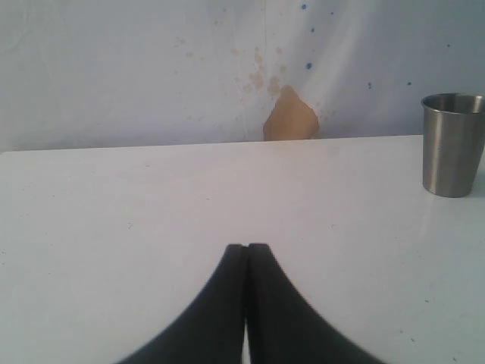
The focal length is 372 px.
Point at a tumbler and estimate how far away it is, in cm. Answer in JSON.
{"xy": [452, 143], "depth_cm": 46.4}
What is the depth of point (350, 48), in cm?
68.6
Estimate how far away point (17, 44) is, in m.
0.714
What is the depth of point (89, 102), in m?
0.758
